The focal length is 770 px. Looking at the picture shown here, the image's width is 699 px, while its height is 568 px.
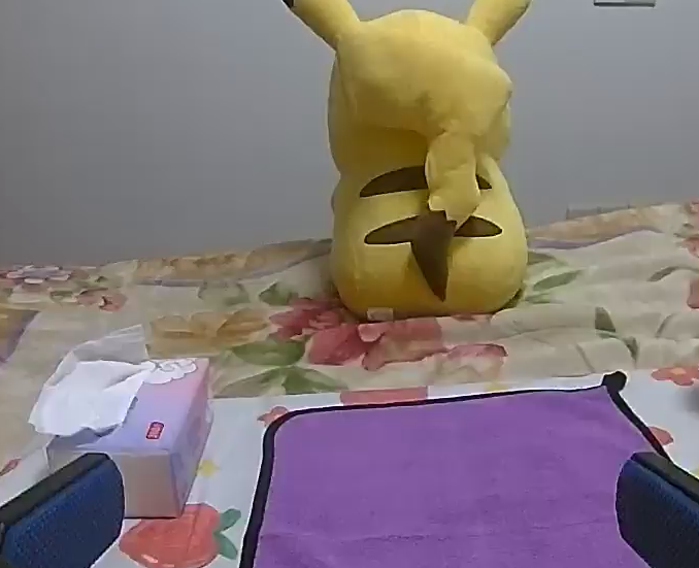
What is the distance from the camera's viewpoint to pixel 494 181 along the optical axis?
36.37 inches

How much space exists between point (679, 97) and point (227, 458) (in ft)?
5.610

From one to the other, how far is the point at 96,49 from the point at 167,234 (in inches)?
19.73

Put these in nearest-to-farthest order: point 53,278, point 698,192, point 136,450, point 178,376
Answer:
point 136,450, point 178,376, point 53,278, point 698,192

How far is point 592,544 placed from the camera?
0.433m

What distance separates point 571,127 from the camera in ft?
6.126

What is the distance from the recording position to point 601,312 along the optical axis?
85.0 cm

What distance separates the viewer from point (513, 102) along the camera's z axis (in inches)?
72.71

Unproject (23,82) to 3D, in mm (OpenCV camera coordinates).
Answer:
(-829, -507, 1775)

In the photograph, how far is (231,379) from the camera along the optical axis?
0.772 meters

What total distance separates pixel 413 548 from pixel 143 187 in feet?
5.175

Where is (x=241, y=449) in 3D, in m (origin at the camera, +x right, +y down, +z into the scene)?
(-0.085, 0.130, 0.588)

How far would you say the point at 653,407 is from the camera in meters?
0.600

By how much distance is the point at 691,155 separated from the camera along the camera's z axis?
1.892 meters

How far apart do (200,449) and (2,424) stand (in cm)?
22.9

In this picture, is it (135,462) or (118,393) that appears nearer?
(135,462)

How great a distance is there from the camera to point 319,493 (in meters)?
0.517

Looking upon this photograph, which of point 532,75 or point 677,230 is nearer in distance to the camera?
point 677,230

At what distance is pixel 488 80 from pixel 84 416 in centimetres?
55.7

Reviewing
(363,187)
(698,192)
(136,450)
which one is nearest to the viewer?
(136,450)

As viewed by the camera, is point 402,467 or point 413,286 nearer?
point 402,467

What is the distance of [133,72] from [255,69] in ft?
0.993

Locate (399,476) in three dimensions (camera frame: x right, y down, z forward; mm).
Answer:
(35, 136, 528)
